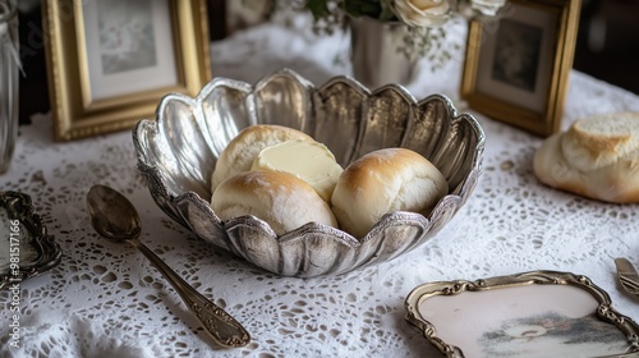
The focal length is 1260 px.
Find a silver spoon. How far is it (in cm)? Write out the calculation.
Location: (128, 230)
Opposite edges: (88, 191), (242, 345)
Size in the image = sqrt((242 - 88)^2 + (345 - 191)^2) = 218 px
Real size: about 15.5 cm
Distance from the camera = focal length * real size / size in the image = 1260 * 15.5 / 218 = 89.6 cm
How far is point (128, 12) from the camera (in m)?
1.049
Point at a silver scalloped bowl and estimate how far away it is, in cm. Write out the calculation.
Location: (330, 125)
Opposite edges: (138, 161), (481, 164)
Size in the image = sqrt((481 - 138)^2 + (164 - 161)^2) = 343 px
Real size: about 25.4 cm
Distance from the camera = focal length * real size / size in the image = 1260 * 25.4 / 343 = 93.3 cm
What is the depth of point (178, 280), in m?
0.833
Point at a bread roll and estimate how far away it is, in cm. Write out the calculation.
Location: (271, 200)
Opposite edges: (215, 191), (331, 211)
Size in the image = sqrt((331 - 215)^2 + (211 - 191)^2) = 118 px
Real size: about 7.6 cm
Distance from the camera = focal length * real size / size in the image = 1260 * 7.6 / 118 = 81.2 cm
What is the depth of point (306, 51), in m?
1.230
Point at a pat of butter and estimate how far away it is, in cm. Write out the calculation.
Location: (303, 164)
Opposite edges: (261, 151), (339, 177)
Size in the image = sqrt((339 - 261)^2 + (177 - 151)^2) = 82 px
Real size: about 5.7 cm
Distance from the camera = focal length * real size / size in the image = 1260 * 5.7 / 82 = 87.6 cm
